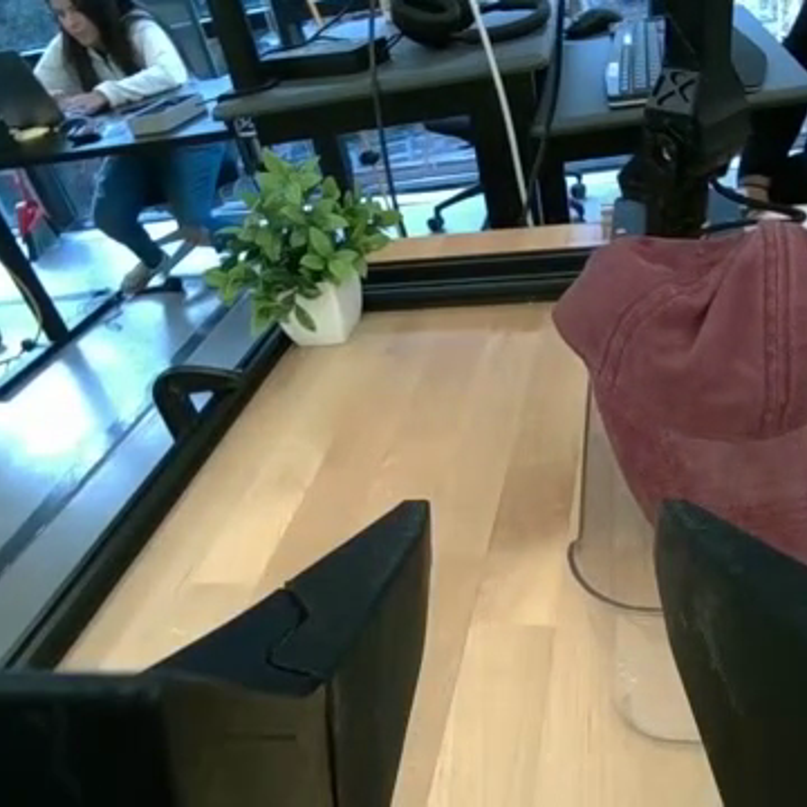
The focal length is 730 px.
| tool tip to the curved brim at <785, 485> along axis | 0.211 m |
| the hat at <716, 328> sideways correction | 0.088 m right |
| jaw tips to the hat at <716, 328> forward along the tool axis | 0.204 m |
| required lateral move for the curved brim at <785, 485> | right |
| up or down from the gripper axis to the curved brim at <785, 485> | down |
